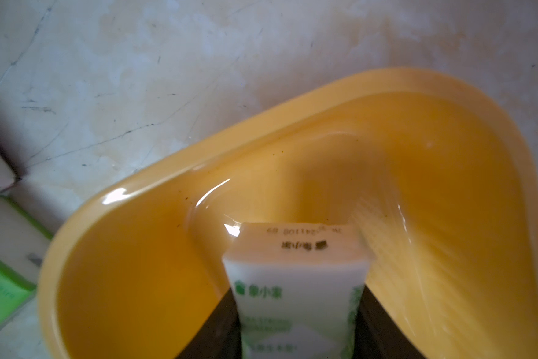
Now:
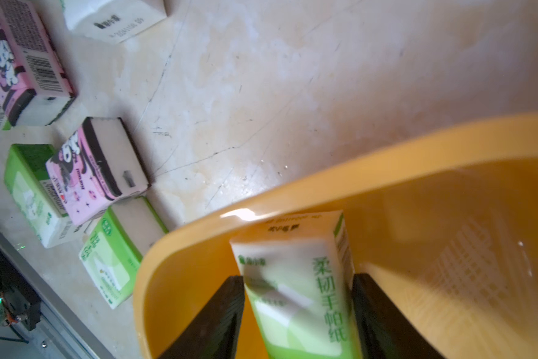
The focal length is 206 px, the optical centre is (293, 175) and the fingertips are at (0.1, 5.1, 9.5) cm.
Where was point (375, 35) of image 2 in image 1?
[291, 27]
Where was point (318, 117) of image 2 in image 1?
[247, 93]
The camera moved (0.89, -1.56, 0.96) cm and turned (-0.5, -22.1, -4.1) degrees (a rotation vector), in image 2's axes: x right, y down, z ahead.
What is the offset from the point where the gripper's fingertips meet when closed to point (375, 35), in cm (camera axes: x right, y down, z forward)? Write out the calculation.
In image 1: (291, 27)
Lens distortion: small, but non-square pixels can throw off triangulation
Depth by eye ~ 8.9 cm
Right of the camera ~ 3.5 cm
Down from the camera ~ -5.6 cm
From the fingertips = (right, down, depth) - fingertips = (3.5, -5.6, 8.9) - (0.1, 5.1, 9.5) = (3.4, -10.7, -0.6) cm
Between the fingers? no
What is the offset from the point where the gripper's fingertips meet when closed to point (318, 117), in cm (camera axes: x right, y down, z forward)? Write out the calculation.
In image 1: (247, 93)
Lens distortion: small, but non-square pixels can throw off triangulation
Depth by eye ~ 10.4 cm
Right of the camera ~ 1.3 cm
Down from the camera ~ -2.7 cm
From the fingertips = (right, down, depth) - fingertips = (1.3, -2.7, 10.4) - (0.1, 5.1, 9.5) = (1.2, -7.8, 0.9) cm
Between the fingers? no
